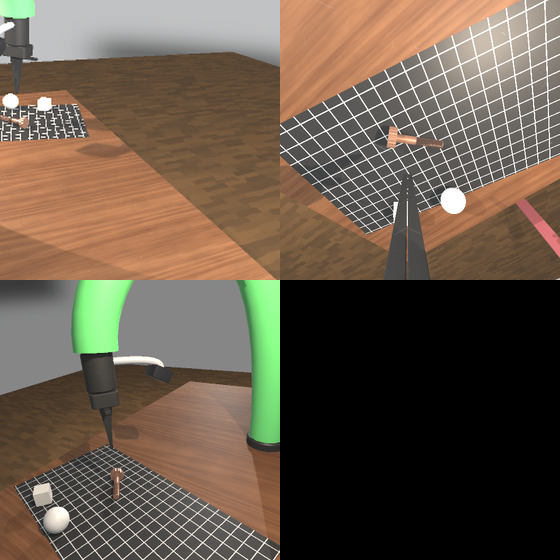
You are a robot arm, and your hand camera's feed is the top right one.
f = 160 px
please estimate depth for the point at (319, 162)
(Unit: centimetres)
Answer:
It's roughly 23.7 centimetres from the lens.
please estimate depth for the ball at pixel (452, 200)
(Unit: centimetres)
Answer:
It's roughly 25.9 centimetres from the lens.
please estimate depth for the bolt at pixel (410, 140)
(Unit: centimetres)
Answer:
It's roughly 21.6 centimetres from the lens.
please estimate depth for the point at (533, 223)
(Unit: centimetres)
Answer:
It's roughly 112.2 centimetres from the lens.
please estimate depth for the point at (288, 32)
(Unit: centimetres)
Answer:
It's roughly 16.5 centimetres from the lens.
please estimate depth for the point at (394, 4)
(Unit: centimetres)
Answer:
It's roughly 16.4 centimetres from the lens.
